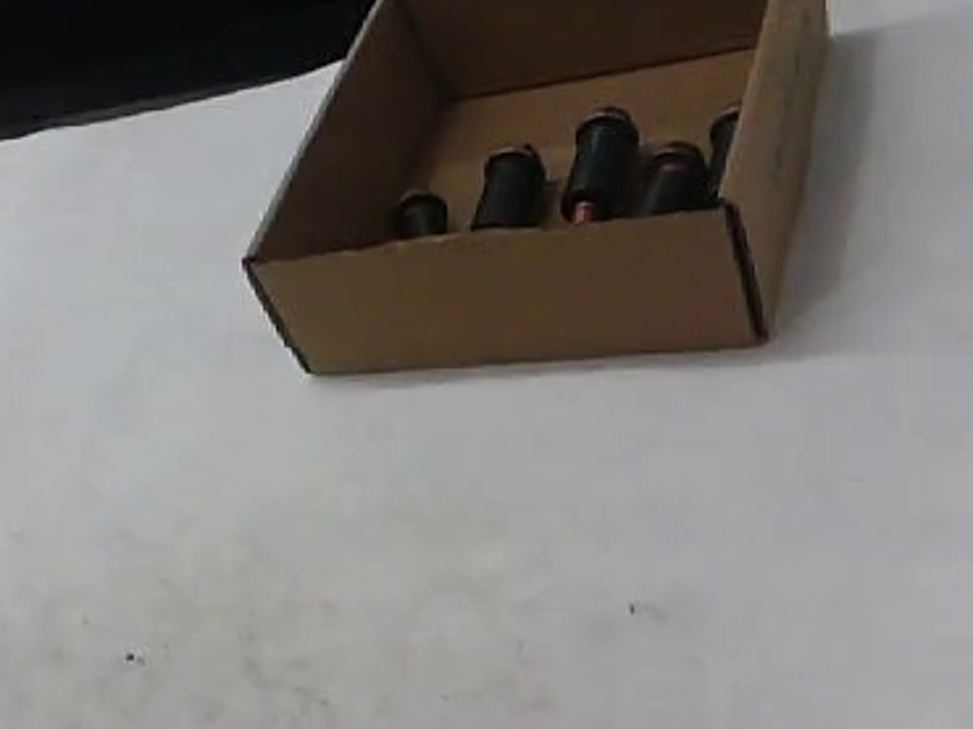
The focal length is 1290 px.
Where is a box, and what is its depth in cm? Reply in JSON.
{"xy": [503, 296], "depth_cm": 36.0}
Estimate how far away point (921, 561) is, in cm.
28.6
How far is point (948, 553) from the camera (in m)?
0.284
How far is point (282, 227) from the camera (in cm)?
39.7
